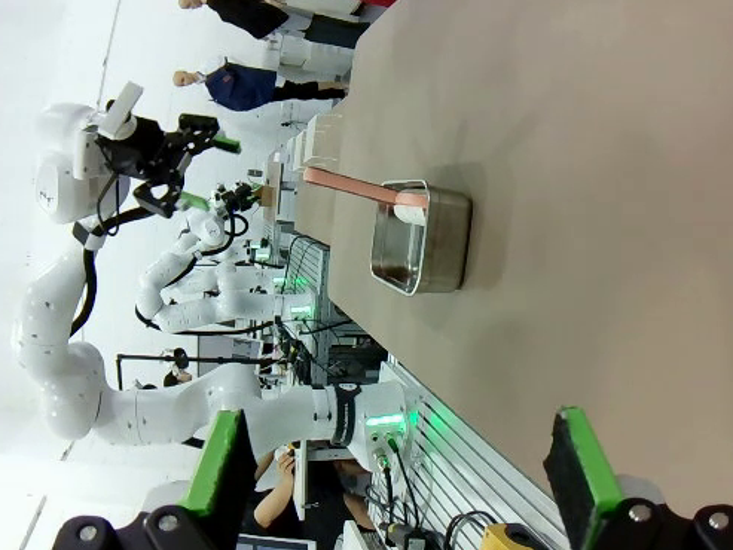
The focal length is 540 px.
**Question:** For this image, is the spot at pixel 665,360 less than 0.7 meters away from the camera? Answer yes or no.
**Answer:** yes

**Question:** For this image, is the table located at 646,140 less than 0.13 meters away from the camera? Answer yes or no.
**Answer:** no

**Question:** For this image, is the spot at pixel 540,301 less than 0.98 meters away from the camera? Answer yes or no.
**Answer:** yes

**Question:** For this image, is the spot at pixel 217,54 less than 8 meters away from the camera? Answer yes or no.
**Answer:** yes

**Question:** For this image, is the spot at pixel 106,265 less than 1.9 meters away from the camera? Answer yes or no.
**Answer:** no

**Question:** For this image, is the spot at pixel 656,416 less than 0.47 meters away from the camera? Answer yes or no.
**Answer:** yes

